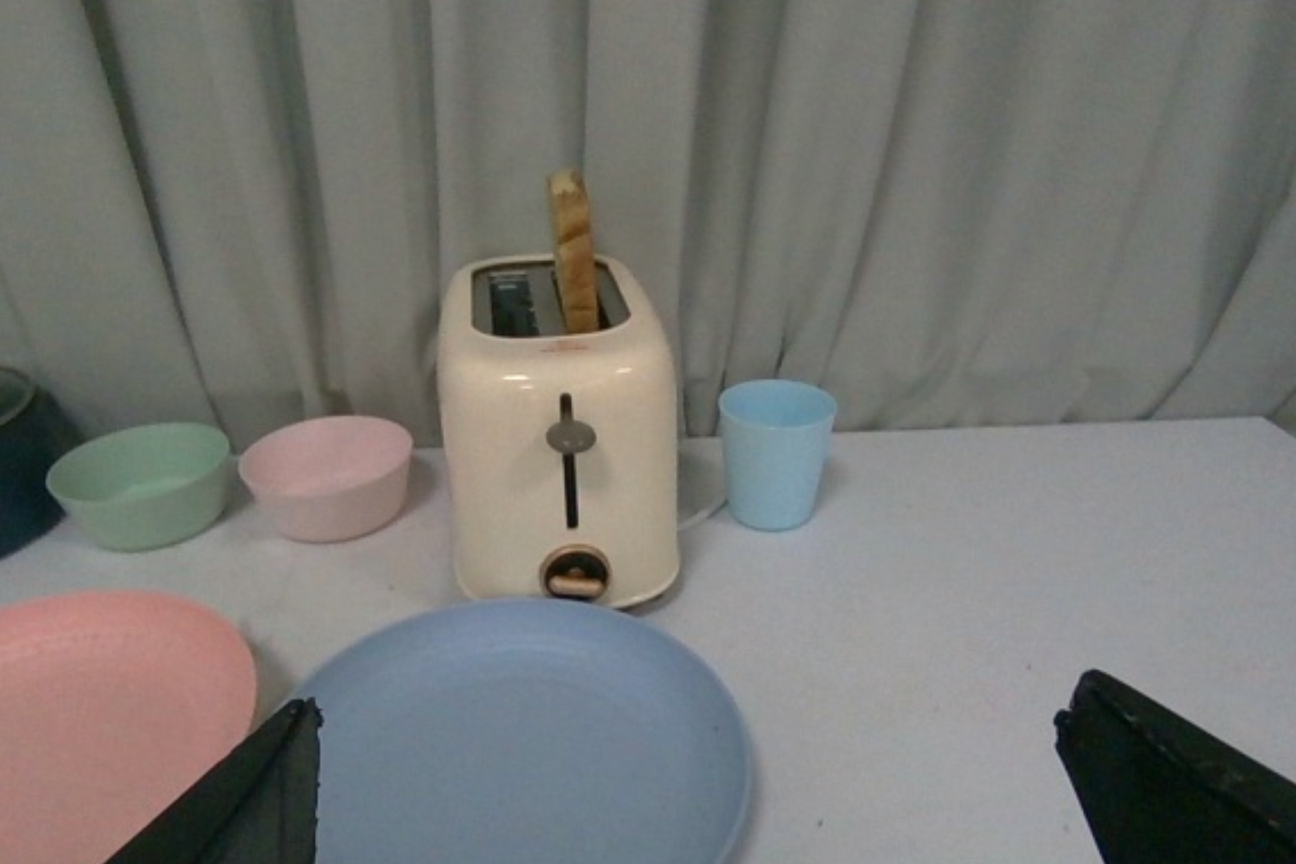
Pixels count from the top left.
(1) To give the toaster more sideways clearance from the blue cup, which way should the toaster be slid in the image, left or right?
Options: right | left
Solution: left
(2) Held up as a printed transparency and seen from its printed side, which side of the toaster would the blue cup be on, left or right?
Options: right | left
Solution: right
